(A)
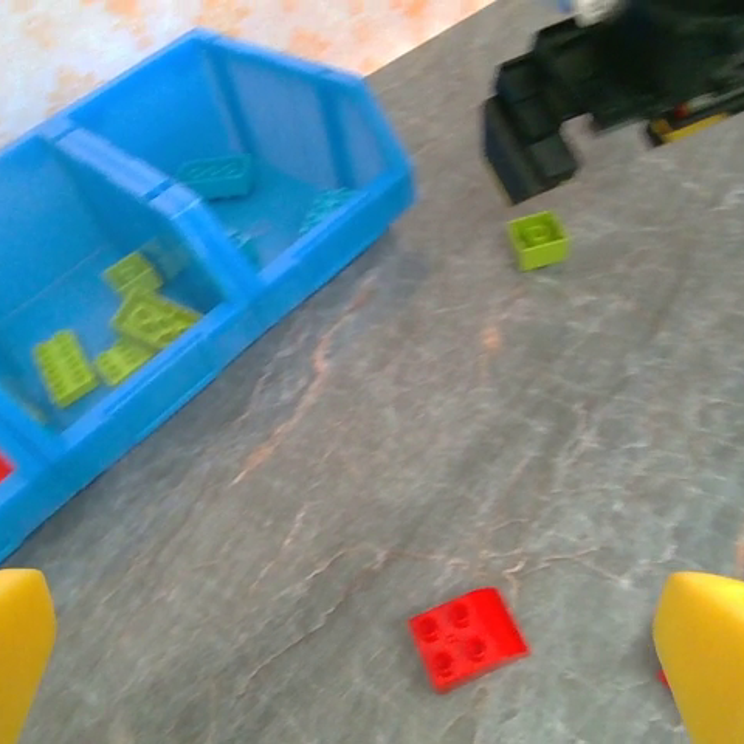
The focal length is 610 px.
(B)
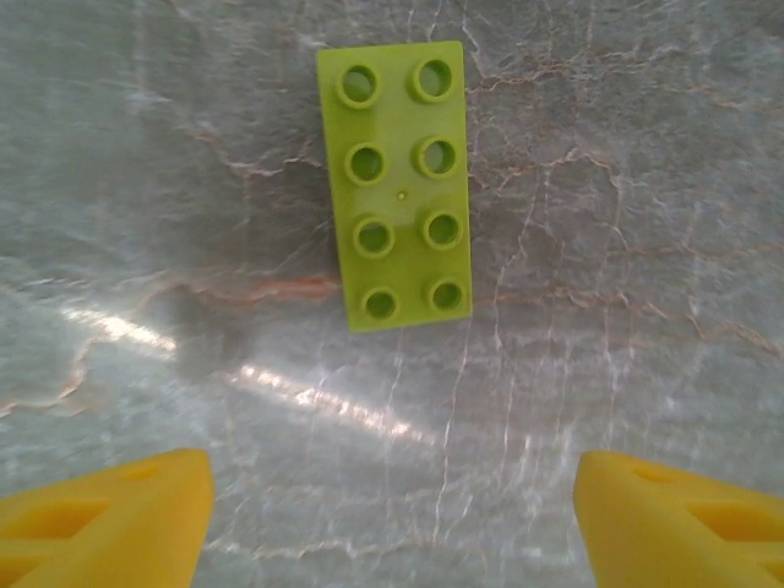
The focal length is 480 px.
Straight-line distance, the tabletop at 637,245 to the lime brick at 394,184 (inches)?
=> 2.9
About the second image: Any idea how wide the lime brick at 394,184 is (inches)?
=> 1.2
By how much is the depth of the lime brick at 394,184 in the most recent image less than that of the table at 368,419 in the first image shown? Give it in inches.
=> 10.6
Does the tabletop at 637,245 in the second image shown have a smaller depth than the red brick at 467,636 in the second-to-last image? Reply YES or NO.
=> YES.
